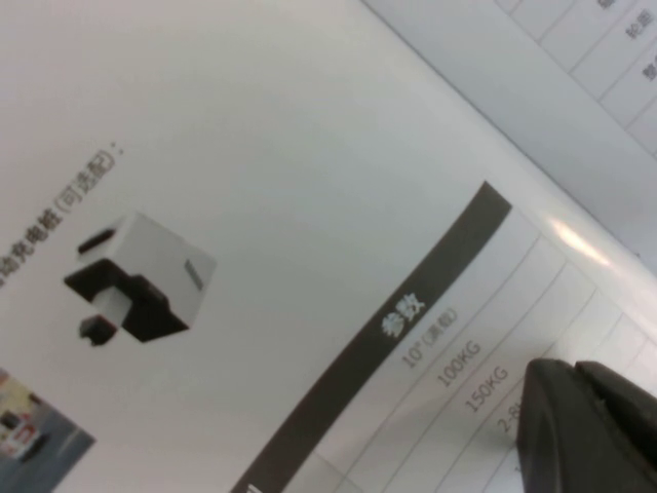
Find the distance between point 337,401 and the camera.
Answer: 4.7 in
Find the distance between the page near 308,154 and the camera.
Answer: 4.8 in
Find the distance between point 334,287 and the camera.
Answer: 4.7 in
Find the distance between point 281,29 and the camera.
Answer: 4.8 in
